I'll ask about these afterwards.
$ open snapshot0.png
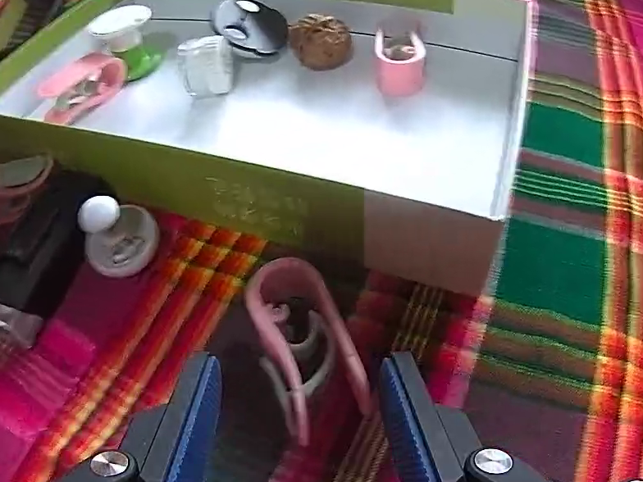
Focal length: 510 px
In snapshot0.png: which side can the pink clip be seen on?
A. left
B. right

A

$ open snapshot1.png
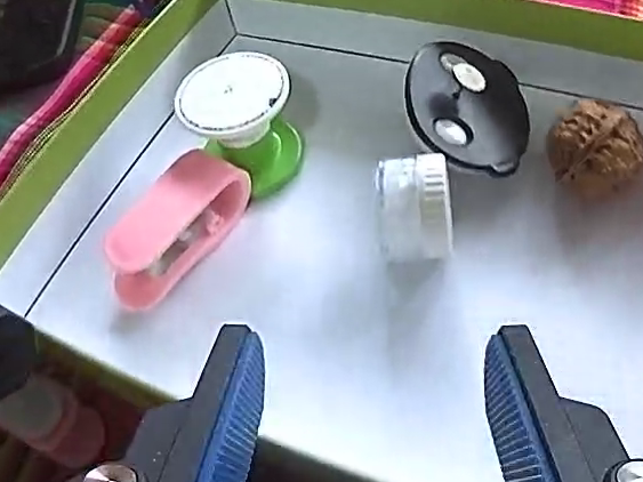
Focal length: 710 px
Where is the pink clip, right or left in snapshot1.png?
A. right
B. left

B

